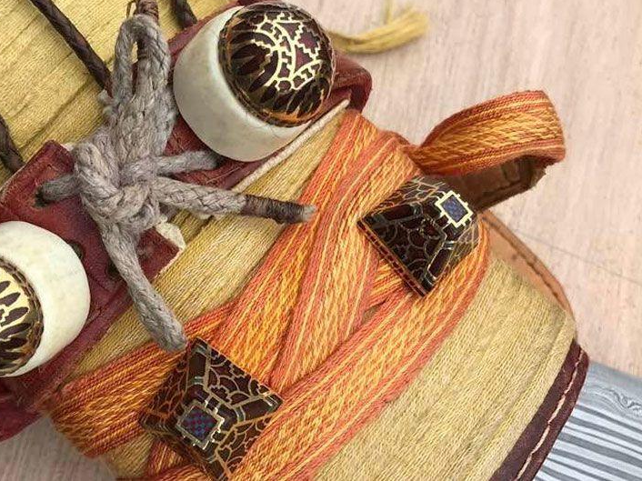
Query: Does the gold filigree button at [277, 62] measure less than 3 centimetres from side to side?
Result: yep
